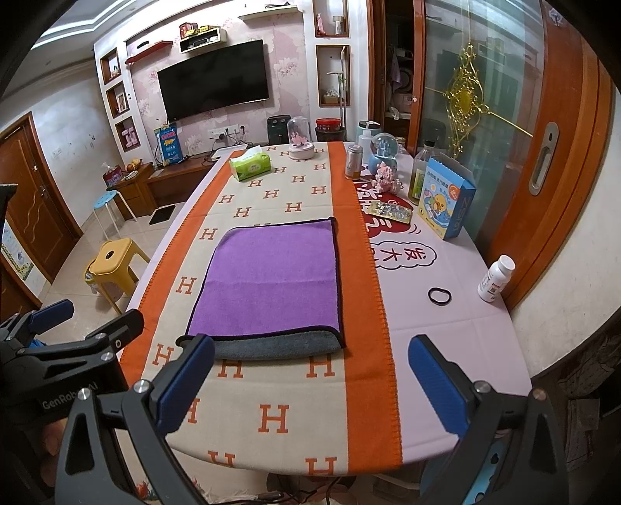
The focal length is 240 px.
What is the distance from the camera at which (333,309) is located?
425 mm

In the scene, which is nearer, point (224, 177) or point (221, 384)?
point (221, 384)

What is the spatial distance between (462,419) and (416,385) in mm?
315

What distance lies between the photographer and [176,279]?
50.0cm

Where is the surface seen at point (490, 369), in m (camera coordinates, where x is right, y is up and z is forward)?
(0.327, -0.188, 0.314)

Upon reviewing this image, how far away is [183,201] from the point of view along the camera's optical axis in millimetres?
2194

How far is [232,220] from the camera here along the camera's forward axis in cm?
63.5

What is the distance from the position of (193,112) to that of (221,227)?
2062 millimetres

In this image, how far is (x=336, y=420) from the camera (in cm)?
29.7

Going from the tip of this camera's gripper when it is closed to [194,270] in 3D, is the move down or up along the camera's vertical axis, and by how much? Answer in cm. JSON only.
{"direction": "up", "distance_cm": 2.9}

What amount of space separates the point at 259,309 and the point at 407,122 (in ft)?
5.87

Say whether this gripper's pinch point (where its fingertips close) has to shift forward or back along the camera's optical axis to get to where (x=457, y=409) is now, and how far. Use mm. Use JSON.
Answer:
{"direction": "back", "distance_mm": 65}

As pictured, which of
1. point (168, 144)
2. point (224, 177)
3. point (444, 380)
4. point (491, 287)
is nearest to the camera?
point (444, 380)

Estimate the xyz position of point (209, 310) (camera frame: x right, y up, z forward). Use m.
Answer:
(-0.204, -0.086, 0.435)

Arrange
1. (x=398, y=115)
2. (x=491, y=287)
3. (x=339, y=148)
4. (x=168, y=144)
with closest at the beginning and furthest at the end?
(x=491, y=287) < (x=339, y=148) < (x=398, y=115) < (x=168, y=144)

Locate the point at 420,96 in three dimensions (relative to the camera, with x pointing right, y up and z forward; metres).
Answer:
(0.443, 0.693, 0.703)

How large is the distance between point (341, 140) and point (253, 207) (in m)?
1.58

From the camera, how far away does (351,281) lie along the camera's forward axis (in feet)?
1.55

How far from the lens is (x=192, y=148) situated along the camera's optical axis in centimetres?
212.8

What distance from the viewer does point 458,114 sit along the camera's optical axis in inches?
20.64

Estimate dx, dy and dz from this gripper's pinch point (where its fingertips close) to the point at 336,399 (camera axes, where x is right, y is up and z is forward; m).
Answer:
(0.036, -0.164, 0.191)

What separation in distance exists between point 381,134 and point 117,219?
2.90m

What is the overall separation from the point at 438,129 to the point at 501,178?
392mm

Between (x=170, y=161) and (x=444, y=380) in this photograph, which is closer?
(x=444, y=380)

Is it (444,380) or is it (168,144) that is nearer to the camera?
(444,380)

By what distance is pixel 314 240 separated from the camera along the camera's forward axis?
1.801 ft

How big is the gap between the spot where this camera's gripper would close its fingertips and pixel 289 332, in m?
0.25
